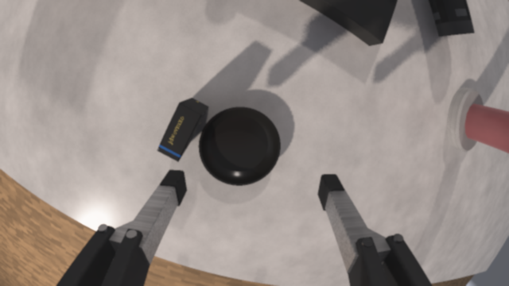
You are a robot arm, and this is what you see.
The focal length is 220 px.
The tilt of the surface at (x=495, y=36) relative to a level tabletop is 0°.
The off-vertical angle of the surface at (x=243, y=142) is 90°.
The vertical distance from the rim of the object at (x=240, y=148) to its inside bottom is 11 mm.
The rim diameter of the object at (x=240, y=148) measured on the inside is 63 mm.
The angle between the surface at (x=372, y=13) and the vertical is 90°.
